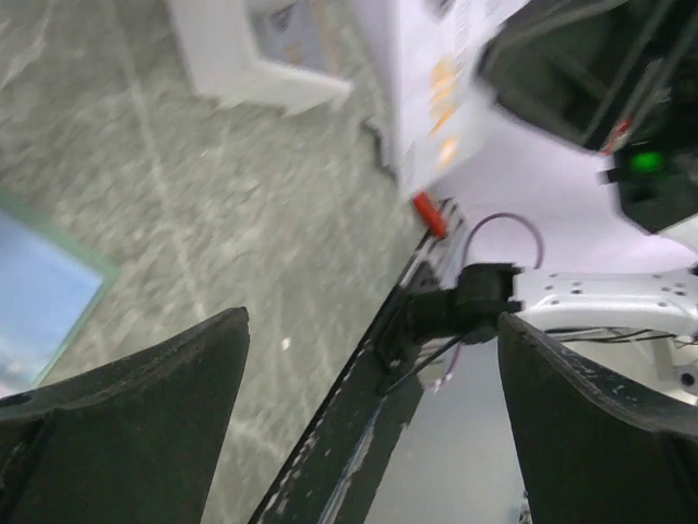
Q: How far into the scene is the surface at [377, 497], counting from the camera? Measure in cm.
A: I'd estimate 49.7 cm.
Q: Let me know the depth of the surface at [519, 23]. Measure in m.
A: The depth is 0.174 m.
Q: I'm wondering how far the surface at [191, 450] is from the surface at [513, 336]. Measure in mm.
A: Close to 86 mm.
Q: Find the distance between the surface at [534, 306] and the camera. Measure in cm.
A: The depth is 50.5 cm.
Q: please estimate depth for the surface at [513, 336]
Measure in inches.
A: Its depth is about 4.9 in.
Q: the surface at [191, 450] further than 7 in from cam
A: No
